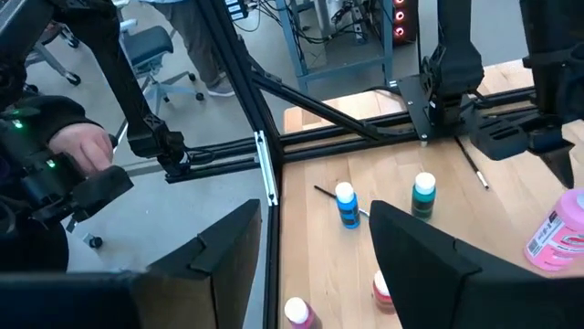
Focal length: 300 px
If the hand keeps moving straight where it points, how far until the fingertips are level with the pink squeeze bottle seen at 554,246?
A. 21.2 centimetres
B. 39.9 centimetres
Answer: A
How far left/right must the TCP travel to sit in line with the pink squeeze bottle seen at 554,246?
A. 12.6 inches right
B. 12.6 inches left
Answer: A
